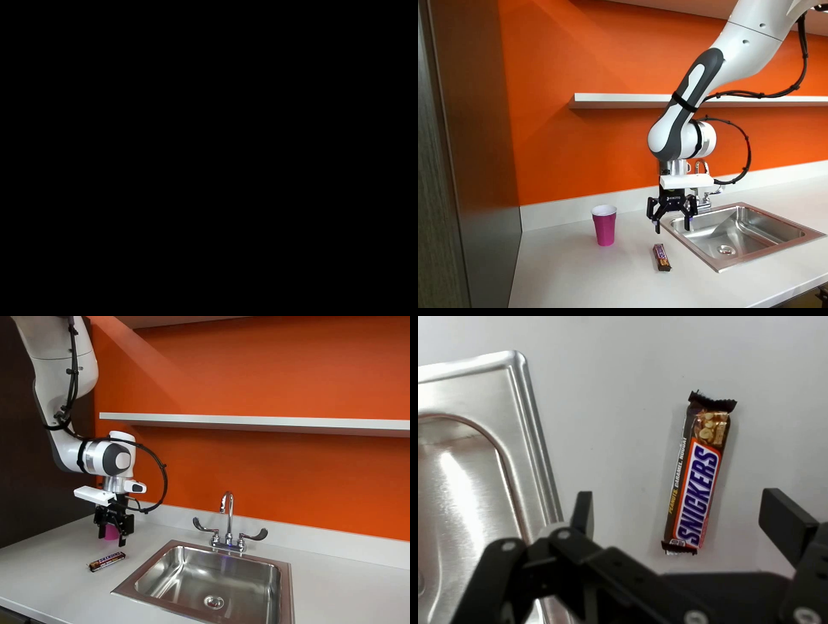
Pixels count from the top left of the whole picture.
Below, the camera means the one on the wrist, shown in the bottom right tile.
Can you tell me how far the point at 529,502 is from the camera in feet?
0.806

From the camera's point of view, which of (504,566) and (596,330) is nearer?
(504,566)

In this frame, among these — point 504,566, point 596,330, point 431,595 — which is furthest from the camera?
point 431,595

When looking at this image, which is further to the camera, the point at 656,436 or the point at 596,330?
the point at 656,436

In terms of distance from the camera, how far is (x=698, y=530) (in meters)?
0.239

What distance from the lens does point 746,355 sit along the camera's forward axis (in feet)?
0.758

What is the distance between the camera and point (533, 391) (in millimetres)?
229

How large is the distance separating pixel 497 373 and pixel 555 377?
4.1 centimetres

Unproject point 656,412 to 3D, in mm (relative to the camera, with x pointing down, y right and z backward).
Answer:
(-44, 25, -237)

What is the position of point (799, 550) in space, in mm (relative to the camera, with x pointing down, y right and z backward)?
(32, 70, -125)

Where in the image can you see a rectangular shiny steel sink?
(517, 444)

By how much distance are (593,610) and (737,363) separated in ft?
0.675

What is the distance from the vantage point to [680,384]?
0.766 feet

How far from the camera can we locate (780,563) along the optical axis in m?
0.277

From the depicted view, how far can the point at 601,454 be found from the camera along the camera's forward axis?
9.56 inches

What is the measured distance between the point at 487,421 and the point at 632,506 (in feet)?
0.425

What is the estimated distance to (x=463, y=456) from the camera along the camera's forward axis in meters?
0.238

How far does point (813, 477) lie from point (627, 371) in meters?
0.175
